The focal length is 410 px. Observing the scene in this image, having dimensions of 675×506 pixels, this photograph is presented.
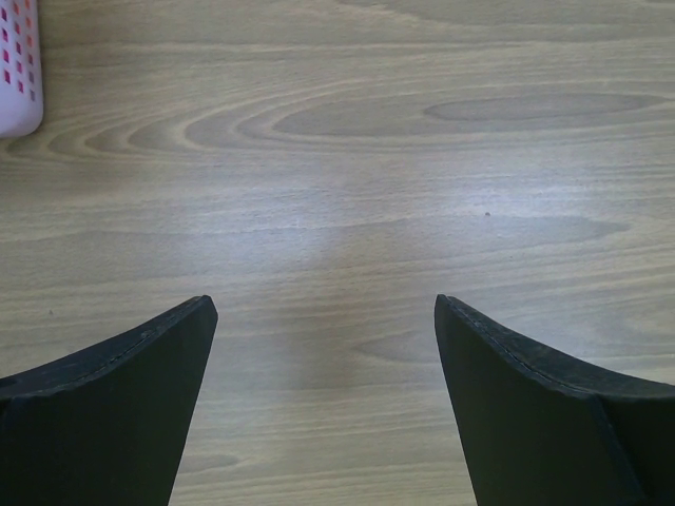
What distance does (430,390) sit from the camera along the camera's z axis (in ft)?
0.87

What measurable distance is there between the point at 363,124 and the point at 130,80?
149 mm

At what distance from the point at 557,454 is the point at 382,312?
0.640 ft

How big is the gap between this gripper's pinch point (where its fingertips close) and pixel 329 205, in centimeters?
12.2

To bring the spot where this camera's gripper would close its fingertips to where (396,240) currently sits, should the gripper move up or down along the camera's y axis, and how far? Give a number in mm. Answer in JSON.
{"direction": "up", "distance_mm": 28}

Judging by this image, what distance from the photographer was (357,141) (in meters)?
0.26

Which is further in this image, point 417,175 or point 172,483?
point 417,175

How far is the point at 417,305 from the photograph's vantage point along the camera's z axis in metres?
0.26

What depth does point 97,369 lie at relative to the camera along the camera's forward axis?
0.08m

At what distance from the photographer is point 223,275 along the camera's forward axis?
0.26 m

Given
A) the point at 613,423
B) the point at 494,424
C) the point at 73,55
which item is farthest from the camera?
the point at 73,55

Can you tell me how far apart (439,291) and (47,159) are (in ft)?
0.86

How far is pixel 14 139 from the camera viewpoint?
257 millimetres

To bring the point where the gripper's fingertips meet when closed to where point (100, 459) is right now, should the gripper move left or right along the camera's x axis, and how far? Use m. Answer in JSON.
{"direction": "left", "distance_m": 0.041}

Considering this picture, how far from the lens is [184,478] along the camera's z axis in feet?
0.87

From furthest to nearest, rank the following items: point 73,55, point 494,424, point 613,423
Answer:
1. point 73,55
2. point 494,424
3. point 613,423

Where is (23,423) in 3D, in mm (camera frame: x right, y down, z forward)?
(-47, 24, 61)

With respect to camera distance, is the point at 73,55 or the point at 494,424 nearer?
the point at 494,424

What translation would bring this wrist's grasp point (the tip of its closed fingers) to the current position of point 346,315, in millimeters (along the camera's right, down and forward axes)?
(10, 20, 113)

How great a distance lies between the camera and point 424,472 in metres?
0.27

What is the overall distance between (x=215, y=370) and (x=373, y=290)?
0.371 ft

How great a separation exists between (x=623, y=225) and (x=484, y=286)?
0.324ft

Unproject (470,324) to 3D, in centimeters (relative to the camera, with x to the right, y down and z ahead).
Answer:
(3.5, 1.8, 11.2)

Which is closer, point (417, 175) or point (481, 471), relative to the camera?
point (481, 471)

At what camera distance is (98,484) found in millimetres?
79

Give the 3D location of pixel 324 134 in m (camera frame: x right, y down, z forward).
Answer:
(-0.010, -0.078, 0.259)

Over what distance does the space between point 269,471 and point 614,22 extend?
0.36 m
